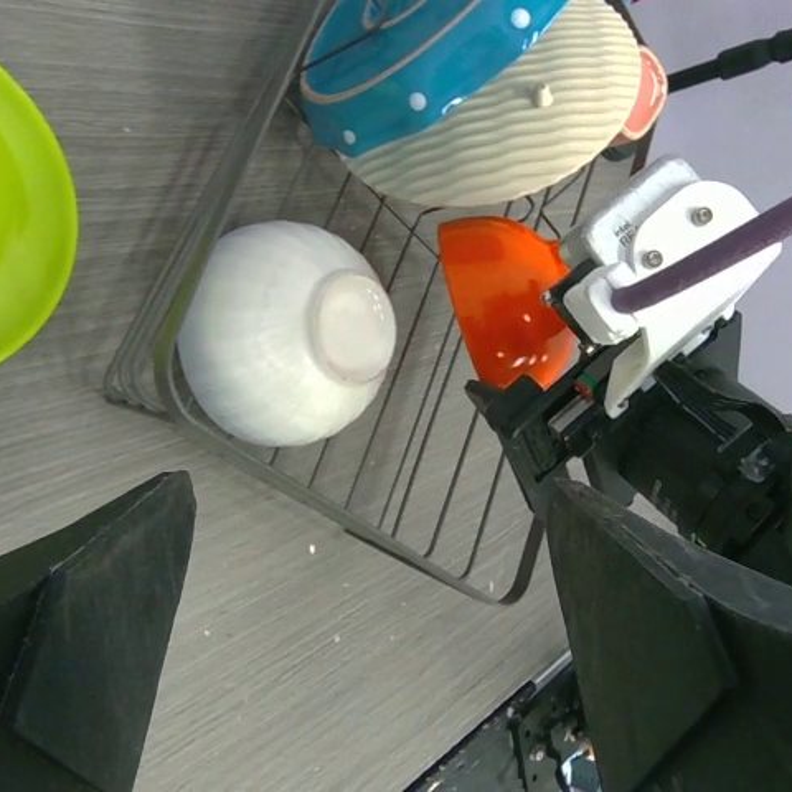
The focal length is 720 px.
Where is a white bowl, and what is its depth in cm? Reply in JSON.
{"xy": [282, 330], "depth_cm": 32.2}
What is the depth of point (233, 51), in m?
0.399
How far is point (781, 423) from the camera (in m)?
0.243
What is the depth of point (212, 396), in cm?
33.9
